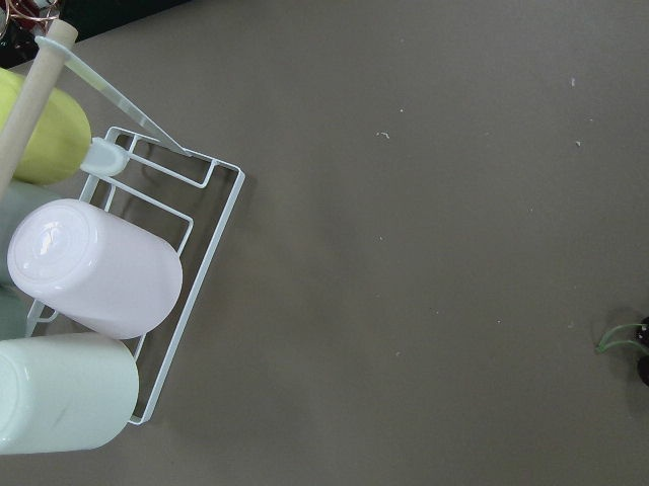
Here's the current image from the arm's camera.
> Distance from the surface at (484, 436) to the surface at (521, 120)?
260 millimeters
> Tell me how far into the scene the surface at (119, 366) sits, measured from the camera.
300 millimeters
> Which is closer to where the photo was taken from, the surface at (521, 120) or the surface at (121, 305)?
the surface at (121, 305)
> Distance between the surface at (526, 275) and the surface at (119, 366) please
308 millimeters
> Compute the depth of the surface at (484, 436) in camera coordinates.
361 millimeters
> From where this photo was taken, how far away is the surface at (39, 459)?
393 millimeters
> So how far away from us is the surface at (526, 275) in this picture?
378 millimeters
